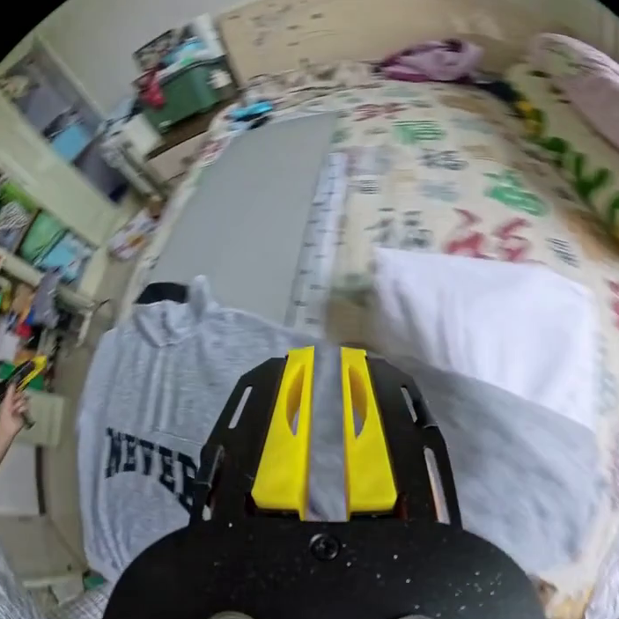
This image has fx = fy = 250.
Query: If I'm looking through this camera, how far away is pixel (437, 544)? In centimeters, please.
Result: 3.2 cm.
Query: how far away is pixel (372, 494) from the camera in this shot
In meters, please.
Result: 0.052 m.
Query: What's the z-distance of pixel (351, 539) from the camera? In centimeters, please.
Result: 3.7 cm.
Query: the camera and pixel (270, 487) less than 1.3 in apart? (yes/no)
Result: No.
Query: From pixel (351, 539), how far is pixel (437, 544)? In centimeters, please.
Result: 2.0 cm.
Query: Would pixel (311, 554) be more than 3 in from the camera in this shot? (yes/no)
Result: No.
